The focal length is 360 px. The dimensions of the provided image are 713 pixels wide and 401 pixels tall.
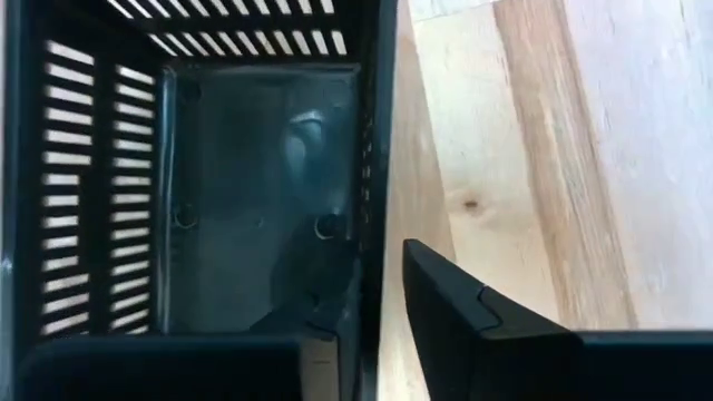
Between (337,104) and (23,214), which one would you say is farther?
(337,104)

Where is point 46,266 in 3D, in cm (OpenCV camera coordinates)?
(-8.9, 2.0, 10.4)

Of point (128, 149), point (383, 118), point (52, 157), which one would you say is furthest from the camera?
point (128, 149)

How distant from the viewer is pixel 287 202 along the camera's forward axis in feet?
0.480

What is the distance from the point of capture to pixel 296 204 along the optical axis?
146 mm

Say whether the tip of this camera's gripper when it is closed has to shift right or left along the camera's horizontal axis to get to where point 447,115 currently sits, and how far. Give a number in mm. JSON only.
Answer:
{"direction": "right", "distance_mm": 25}

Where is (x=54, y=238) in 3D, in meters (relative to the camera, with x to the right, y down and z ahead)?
(-0.089, 0.012, 0.106)

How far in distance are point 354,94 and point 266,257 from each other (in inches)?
2.91

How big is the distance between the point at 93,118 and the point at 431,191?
120 mm

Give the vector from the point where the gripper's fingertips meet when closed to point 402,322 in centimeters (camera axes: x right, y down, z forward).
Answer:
(0.9, 3.1, 3.7)

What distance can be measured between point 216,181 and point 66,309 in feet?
0.213

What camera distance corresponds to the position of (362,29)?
0.119m

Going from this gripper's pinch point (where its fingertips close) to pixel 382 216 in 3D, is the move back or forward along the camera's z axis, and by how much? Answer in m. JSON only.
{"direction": "back", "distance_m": 0.025}

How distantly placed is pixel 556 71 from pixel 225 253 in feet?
0.482

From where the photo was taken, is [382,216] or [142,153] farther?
[142,153]

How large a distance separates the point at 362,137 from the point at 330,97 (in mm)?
21

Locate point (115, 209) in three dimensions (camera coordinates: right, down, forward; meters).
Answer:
(-0.085, 0.004, 0.129)

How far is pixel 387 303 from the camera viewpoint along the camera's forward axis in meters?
0.147

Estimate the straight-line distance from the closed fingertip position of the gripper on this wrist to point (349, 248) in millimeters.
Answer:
38

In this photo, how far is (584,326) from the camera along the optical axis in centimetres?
13.5

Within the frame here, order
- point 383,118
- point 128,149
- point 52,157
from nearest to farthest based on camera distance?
1. point 383,118
2. point 52,157
3. point 128,149

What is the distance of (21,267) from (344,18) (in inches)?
4.64

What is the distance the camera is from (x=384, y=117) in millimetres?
83

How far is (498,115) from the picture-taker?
138 mm

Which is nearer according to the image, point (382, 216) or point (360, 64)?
point (382, 216)

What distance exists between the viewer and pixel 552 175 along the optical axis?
0.136 meters

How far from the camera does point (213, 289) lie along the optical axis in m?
0.151
